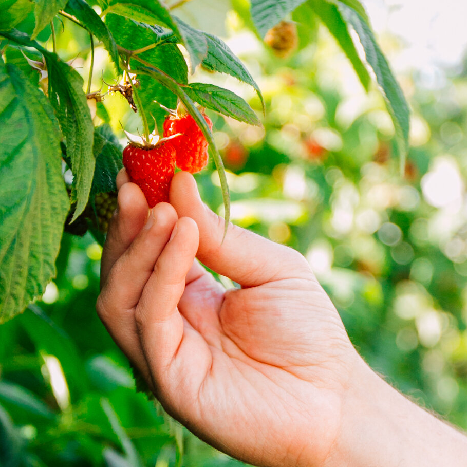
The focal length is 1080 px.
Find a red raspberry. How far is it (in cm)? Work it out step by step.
Position in the image: (151, 168)
Edges: (146, 143), (158, 201)
Size in the image = √((158 − 146)² + (201 − 143)²) = 59 px
Actual size ≈ 2.4 cm
Distance from the camera = focal length × actual size ÷ size in the image = 1080 × 2.4 ÷ 59 = 43.9 cm
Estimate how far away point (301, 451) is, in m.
0.496
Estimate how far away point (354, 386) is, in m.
0.517
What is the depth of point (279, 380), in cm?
49.9
